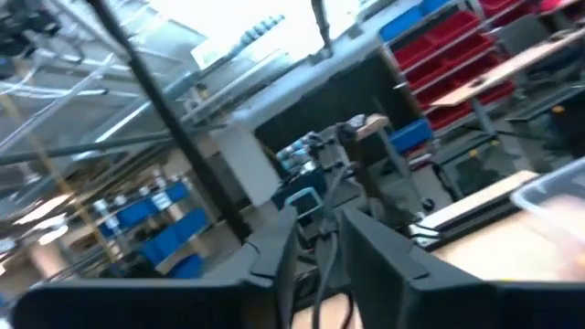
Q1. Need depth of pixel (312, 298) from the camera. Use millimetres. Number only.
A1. 821

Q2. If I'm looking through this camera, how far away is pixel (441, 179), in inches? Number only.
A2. 91.0

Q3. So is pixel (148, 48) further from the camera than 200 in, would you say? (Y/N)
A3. N

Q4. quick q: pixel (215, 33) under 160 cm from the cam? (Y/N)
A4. N

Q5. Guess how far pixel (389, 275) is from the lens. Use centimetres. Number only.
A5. 6.6

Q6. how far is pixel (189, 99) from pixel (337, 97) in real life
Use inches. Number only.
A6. 90.0

